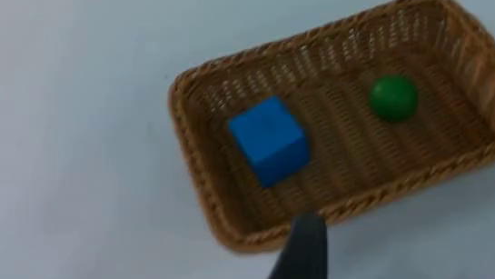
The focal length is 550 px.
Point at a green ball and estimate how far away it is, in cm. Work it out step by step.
Pixel: (394, 92)
Edges: (369, 98), (417, 98)
Apparent size = 417 - 369 = 48 px
Physical size: about 4.3 cm
Distance = focal length * physical size / apparent size = 550 * 4.3 / 48 = 49.3 cm
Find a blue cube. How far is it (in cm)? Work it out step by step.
Pixel: (269, 135)
Edges: (253, 107), (291, 173)
Apparent size = sqrt((291 - 253)^2 + (173 - 107)^2) = 76 px
Physical size: about 6.9 cm
Distance = focal length * physical size / apparent size = 550 * 6.9 / 76 = 49.9 cm
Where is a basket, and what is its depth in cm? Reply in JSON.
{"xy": [481, 113], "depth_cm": 52.0}
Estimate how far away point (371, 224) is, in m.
0.486
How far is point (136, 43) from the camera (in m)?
0.622
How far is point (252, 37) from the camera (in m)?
0.614
